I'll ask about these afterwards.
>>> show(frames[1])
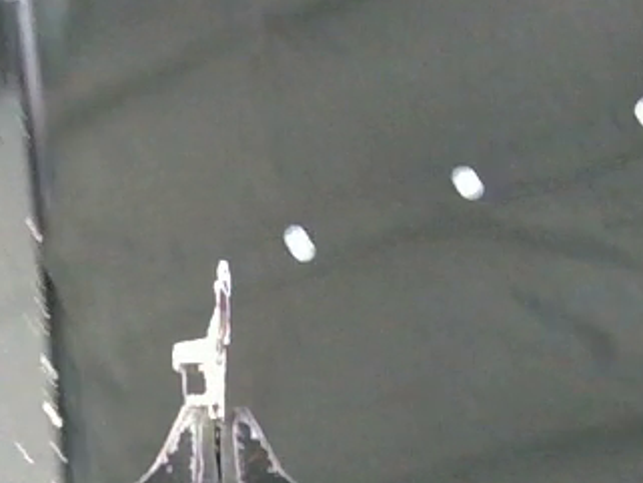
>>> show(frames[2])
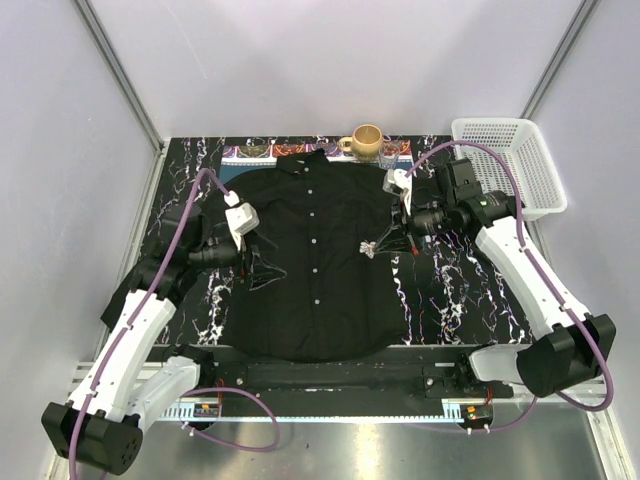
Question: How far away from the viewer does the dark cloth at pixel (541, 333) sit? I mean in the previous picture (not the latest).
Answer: I'd estimate 0.372 meters.

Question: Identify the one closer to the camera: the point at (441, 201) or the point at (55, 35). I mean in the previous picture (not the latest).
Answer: The point at (441, 201) is nearer the lens.

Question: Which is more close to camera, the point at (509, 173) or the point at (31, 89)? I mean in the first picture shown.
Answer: the point at (509, 173)

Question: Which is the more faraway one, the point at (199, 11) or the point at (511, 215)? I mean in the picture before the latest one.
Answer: Looks like the point at (199, 11).

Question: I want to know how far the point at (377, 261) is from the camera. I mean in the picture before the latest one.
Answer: Its depth is about 0.403 meters.

